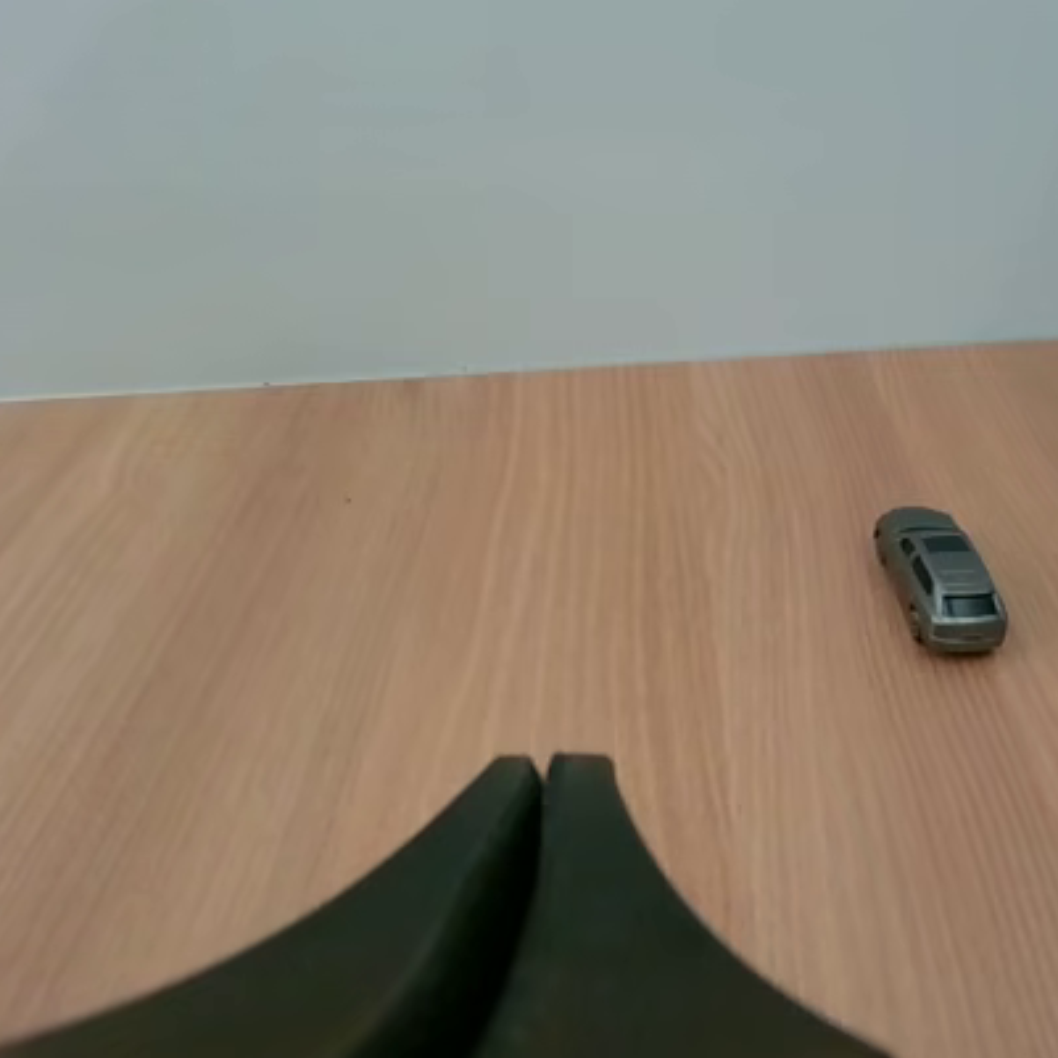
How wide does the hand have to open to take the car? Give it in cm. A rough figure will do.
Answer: About 3 centimetres.
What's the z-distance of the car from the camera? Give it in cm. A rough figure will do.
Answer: About 31 centimetres.
